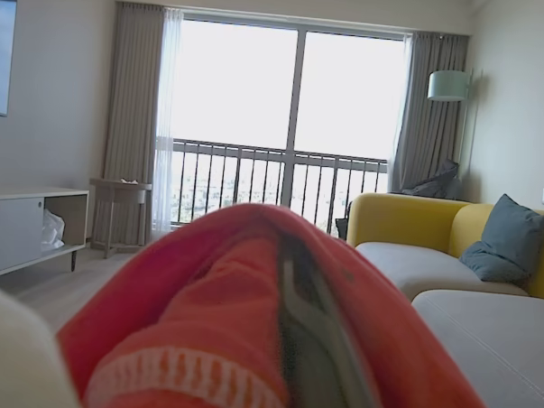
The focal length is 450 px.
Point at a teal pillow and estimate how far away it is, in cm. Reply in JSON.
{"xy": [501, 257], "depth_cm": 180.7}
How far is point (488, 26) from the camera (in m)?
3.195
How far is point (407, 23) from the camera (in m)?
3.520
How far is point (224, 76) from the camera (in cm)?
384.0
